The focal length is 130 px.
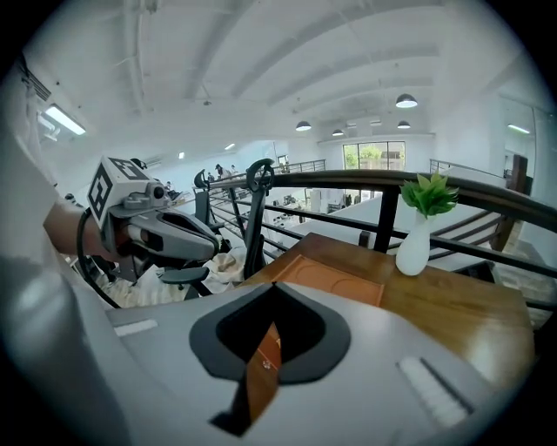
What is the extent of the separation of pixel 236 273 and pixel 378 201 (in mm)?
2027

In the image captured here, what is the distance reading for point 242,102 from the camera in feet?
12.530

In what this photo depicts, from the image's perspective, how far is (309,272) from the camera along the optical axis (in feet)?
1.145

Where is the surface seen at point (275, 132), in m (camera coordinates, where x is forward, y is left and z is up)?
(5.143, 0.000, 3.716)

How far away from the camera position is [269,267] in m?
0.487

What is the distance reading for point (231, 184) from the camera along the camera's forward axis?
1.305 meters

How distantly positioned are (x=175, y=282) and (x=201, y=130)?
5081mm

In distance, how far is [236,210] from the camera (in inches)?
61.43

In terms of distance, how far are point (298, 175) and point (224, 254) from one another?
0.837 meters

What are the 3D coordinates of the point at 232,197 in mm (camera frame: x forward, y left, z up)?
(1513, 506, 251)

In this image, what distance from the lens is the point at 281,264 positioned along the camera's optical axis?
1.623 ft

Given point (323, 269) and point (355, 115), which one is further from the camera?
point (355, 115)

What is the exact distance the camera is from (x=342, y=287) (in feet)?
0.920

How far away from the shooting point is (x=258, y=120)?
4.519m

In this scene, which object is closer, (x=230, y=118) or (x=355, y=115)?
(x=230, y=118)

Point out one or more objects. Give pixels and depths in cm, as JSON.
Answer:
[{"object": "container", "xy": [335, 283], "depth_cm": 29.5}]

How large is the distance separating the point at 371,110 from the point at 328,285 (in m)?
7.153

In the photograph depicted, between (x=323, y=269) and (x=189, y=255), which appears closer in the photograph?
(x=189, y=255)
